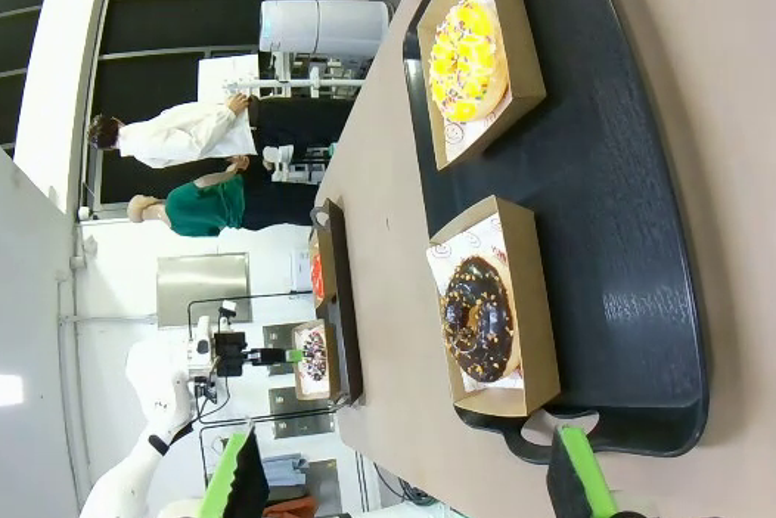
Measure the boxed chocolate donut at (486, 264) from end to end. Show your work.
Actual size ≈ 14.5 cm
Edge pixels: (475, 205), (511, 415)
Size in the image = √((511 - 475)² + (415 - 205)²) = 213 px
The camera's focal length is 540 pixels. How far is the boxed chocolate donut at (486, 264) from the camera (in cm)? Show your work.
Depth = focal length · actual size / size in the image = 540 · 14.5 / 213 = 36.8 cm
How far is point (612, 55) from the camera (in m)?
0.259
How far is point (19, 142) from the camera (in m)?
3.463
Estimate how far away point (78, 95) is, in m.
3.675
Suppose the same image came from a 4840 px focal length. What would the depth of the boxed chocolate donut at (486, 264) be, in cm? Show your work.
Depth = focal length · actual size / size in the image = 4840 · 14.5 / 213 = 329.5 cm
